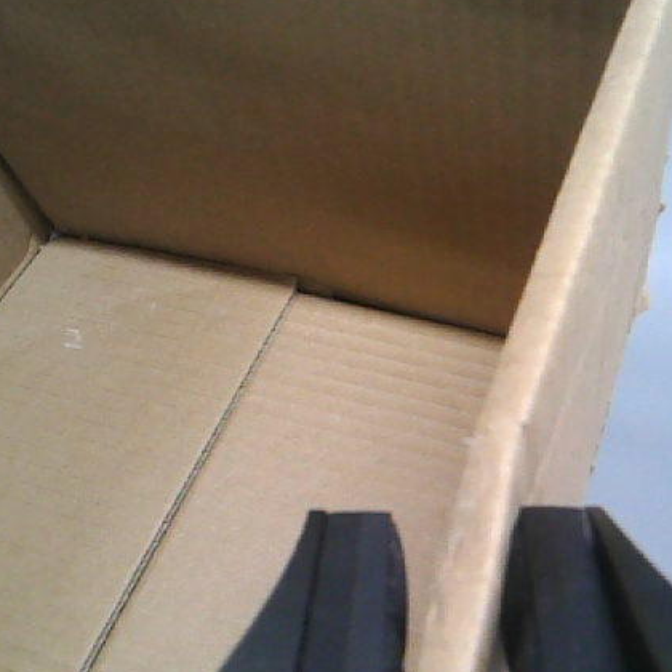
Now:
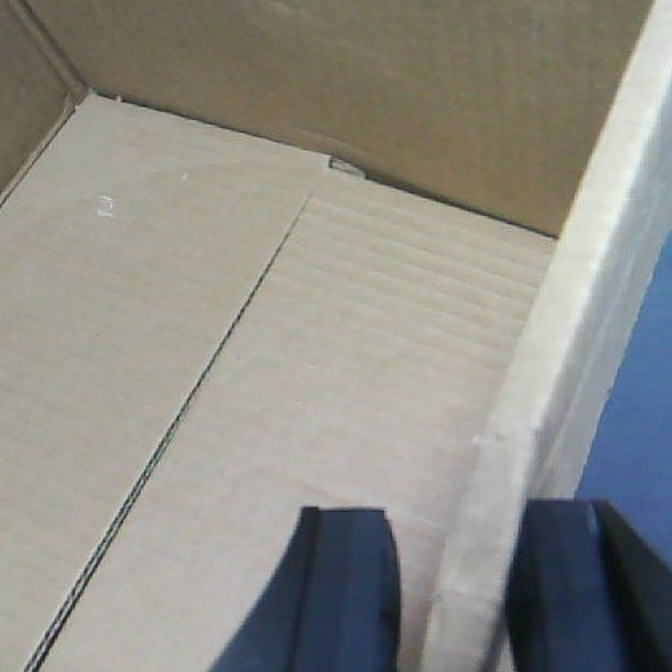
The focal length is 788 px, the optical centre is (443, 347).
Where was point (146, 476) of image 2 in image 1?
[165, 531]
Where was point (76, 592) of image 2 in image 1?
[113, 625]
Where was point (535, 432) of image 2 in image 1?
moved
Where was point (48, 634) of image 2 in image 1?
[93, 659]
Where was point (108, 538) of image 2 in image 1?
[136, 581]
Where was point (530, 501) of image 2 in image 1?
on the gripper
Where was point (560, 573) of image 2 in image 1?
on the gripper
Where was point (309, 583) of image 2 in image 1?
on the gripper
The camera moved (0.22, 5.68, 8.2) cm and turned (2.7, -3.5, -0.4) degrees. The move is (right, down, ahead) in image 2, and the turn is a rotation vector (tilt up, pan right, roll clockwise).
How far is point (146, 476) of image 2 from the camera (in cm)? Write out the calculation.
Match in image 1: (165, 531)
Lens distortion: small
With the camera's turn undone = (165, 531) rotated by (-2.7, 3.5, 0.4) degrees = (214, 565)
Shift in y = 565 - 476 = 89 px
Pixels from centre = 565 - 347 = 218 px
Depth = (focal length * move down - pixels from centre * move ahead) / shift = (788 * 5.68 - 218 * 8.2) / 89 = (4475.84 - 1787.6) / 89 = 2688.24 / 89 = 30.2 cm
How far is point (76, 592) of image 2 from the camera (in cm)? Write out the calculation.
Match in image 1: (113, 625)
Lens distortion: small
With the camera's turn undone = (113, 625) rotated by (-2.7, 3.5, 0.4) degrees = (161, 658)
Shift in x = 161 - 76 = 85 px
Pixels from centre = 161 - 443 = -282 px
Depth = (focal length * move right - pixels from centre * move ahead) / shift = (788 * 0.22 - (-282) * 8.2) / 85 = (173.36 - (-2312.4)) / 85 = 2485.76 / 85 = 29.2 cm
